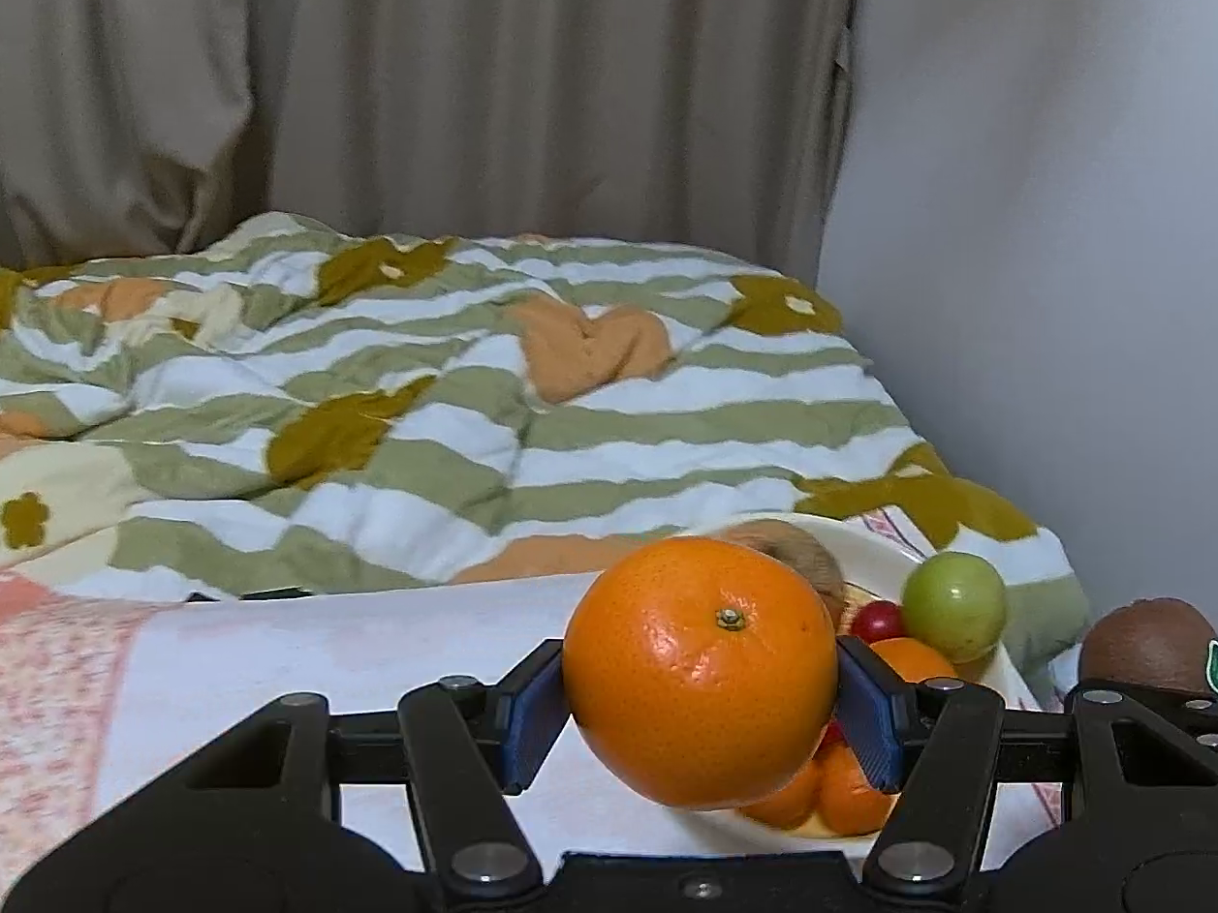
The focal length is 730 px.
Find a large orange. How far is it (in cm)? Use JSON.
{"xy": [701, 660], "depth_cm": 12.3}
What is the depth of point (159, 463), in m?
0.60
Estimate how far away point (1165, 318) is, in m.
0.67
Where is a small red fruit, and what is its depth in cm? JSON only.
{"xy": [889, 625], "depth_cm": 35.0}
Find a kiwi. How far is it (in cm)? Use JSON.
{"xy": [1152, 643], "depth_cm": 17.1}
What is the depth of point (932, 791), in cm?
7.7
